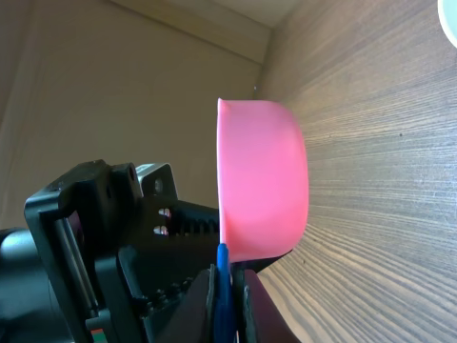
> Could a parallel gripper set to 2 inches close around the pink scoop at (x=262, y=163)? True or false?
True.
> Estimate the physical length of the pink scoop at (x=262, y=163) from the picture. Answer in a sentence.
The physical length of the pink scoop at (x=262, y=163) comes to roughly 2.3 inches.
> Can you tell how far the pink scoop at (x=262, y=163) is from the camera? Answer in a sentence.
The pink scoop at (x=262, y=163) is at a depth of 4.1 inches.
